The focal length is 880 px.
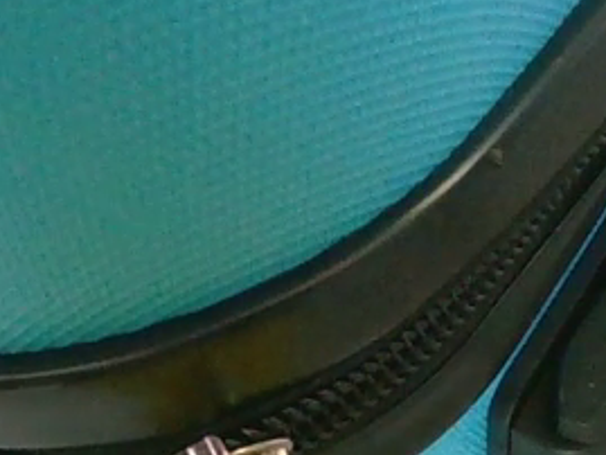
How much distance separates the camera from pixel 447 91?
86 millimetres

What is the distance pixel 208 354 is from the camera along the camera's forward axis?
0.263 ft

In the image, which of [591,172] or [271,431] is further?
[591,172]

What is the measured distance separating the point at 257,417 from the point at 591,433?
0.055m

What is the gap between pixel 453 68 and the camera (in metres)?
0.085

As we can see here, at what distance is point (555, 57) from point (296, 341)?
4.2 centimetres

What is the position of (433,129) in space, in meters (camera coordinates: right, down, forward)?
(0.012, -0.009, 0.086)

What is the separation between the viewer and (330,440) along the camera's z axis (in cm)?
9.2

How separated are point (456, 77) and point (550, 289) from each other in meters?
0.043

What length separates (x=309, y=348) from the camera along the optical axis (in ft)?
0.281

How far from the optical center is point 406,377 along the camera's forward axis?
0.316 feet

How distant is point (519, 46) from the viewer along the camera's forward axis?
0.092m

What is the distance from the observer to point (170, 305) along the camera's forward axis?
79 millimetres

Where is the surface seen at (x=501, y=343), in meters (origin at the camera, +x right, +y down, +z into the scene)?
(0.025, 0.015, 0.111)

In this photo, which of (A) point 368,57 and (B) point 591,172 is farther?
(B) point 591,172

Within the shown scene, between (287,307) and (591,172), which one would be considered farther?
(591,172)

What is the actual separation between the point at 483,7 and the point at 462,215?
0.020 metres

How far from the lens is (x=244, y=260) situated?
7.9cm

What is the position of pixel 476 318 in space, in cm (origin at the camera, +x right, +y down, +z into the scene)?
(2.0, 1.1, 10.3)

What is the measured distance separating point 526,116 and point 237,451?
0.046m
